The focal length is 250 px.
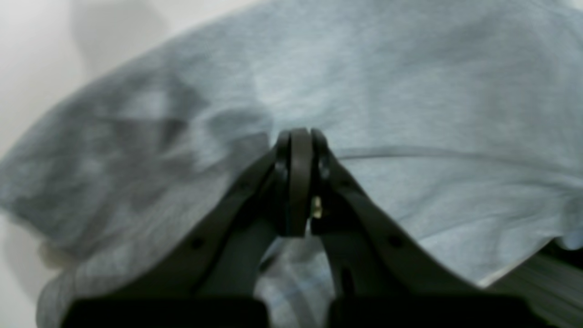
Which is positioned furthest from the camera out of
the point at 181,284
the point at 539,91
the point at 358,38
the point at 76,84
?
the point at 539,91

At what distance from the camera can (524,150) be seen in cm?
24.2

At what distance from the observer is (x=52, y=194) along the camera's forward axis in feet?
0.428

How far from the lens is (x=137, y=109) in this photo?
0.460 ft

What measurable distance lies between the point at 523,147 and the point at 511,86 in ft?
0.202

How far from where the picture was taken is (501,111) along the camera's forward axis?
23.2 centimetres

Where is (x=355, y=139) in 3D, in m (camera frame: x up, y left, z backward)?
(0.021, -0.046, -0.192)

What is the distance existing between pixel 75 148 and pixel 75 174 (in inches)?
0.55

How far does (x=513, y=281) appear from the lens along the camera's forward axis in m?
0.325

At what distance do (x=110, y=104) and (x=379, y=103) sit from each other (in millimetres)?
176

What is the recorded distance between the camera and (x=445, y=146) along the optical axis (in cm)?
21.7

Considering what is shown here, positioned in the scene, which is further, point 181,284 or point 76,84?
point 76,84

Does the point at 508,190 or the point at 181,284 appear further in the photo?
the point at 508,190

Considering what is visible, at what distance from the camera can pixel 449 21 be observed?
0.634 feet

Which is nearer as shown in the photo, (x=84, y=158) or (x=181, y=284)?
(x=181, y=284)

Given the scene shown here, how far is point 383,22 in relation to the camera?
17.8 centimetres

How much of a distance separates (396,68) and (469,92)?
0.264 feet

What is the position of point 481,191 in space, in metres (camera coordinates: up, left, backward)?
(-0.024, -0.176, -0.234)

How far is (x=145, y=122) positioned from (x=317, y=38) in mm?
121

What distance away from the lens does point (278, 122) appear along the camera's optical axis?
6.74 inches

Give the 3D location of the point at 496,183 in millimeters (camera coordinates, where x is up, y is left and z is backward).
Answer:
(-16, -196, -241)

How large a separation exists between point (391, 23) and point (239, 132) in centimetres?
13.7

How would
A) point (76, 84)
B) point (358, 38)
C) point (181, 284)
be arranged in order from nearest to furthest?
1. point (181, 284)
2. point (76, 84)
3. point (358, 38)
